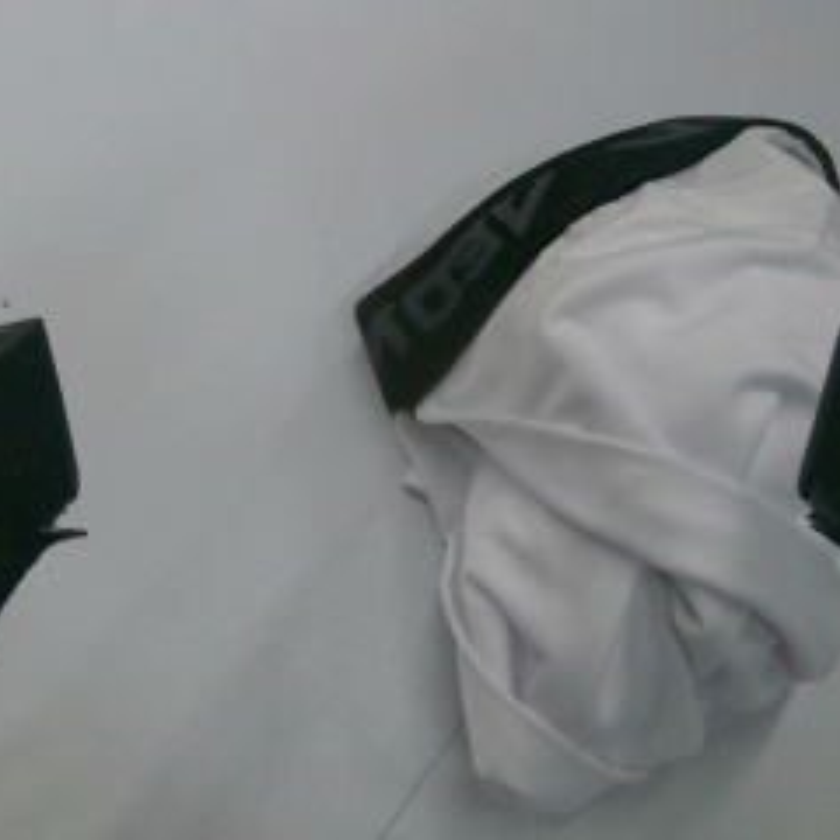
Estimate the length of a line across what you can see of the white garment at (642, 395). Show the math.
Physical size ≈ 10.2 cm
Endpoints: (601, 212), (714, 706)
Size in the image = √((714 − 601)² + (706 − 212)²) = 507 px
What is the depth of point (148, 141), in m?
0.24
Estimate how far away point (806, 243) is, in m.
0.15
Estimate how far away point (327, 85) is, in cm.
25.2
